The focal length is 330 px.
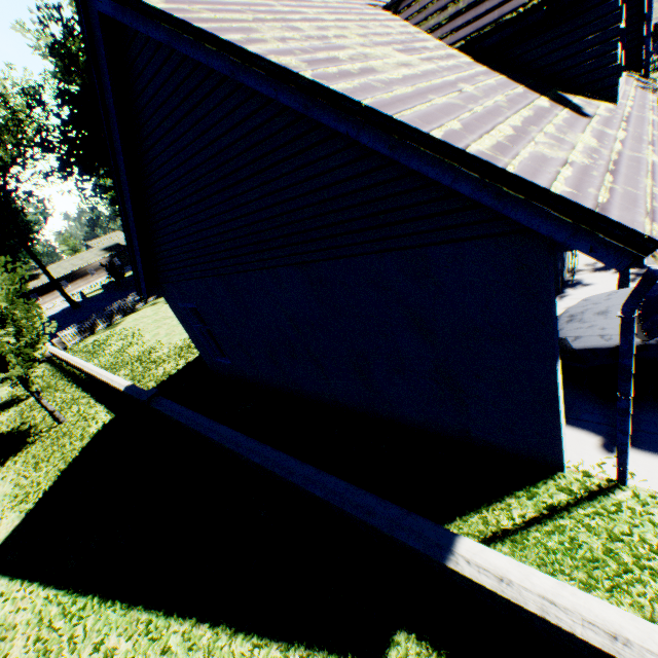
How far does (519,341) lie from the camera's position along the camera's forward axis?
383cm

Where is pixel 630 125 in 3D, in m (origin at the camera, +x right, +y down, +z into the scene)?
(4.03, -2.71, 4.39)

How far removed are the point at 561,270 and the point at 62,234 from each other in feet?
325

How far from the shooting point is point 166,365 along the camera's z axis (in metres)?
13.8

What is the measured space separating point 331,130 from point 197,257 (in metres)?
4.58

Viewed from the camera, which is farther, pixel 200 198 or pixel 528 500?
pixel 200 198

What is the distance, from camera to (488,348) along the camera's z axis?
162 inches

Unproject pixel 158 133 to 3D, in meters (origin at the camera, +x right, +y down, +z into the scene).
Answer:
(-2.89, -3.32, 5.58)

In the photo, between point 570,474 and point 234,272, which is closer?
point 570,474

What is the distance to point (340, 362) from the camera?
6.23 m

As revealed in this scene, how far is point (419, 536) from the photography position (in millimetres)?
3740

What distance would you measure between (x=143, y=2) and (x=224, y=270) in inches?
158

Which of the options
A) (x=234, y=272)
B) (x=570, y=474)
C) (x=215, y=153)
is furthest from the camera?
(x=234, y=272)

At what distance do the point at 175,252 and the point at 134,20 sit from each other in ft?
14.4

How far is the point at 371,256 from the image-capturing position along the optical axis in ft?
14.4

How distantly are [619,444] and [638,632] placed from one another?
194 centimetres

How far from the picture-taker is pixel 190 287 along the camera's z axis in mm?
8289

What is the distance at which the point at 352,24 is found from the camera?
5.21 metres

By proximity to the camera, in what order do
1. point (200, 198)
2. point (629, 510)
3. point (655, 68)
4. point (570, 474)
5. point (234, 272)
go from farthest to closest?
point (655, 68), point (234, 272), point (200, 198), point (570, 474), point (629, 510)

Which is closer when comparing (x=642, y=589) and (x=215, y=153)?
(x=642, y=589)

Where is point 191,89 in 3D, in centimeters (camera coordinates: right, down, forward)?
(-192, -335, 461)

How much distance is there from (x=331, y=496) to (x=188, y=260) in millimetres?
5871

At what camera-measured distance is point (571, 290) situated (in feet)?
26.2
